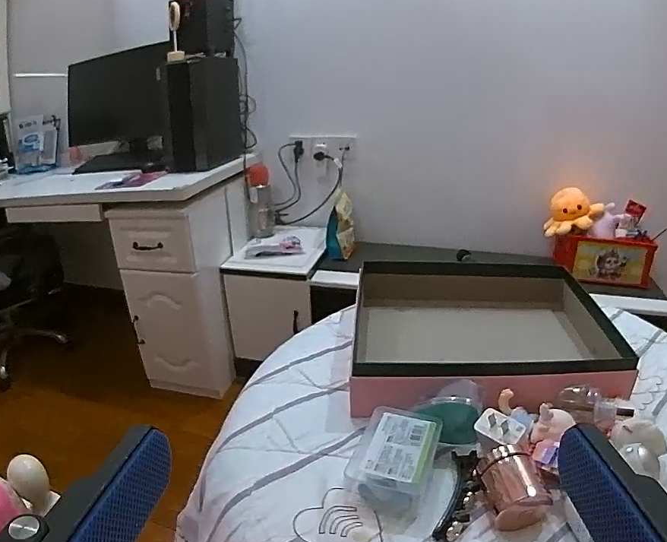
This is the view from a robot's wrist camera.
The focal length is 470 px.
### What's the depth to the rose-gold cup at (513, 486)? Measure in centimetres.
28.6 centimetres

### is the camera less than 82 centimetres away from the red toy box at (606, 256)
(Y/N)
N

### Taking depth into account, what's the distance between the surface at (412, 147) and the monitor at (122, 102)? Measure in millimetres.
1099 millimetres

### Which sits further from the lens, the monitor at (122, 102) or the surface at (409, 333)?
The monitor at (122, 102)

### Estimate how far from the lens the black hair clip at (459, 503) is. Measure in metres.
0.304 metres

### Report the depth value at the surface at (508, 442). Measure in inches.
12.7 inches

